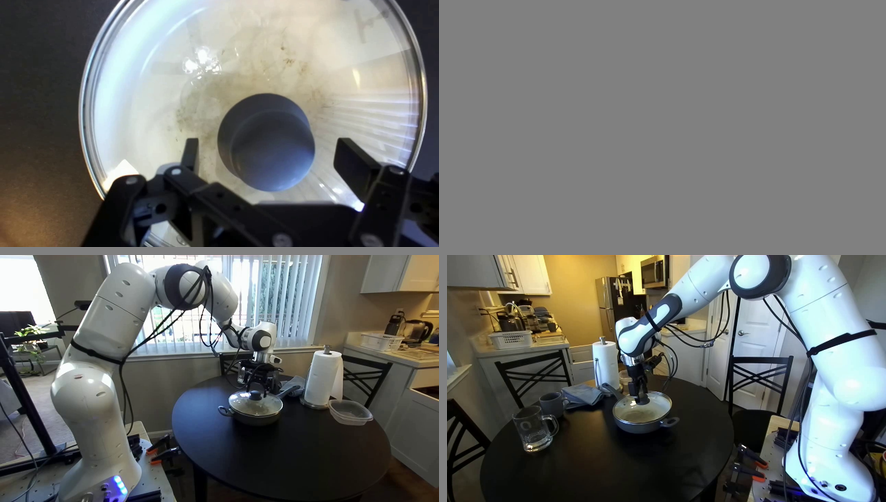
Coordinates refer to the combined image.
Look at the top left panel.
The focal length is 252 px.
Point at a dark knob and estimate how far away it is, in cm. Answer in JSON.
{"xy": [273, 150], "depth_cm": 15.2}
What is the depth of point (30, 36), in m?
0.253
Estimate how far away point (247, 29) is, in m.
0.252
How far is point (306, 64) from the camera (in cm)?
26.0
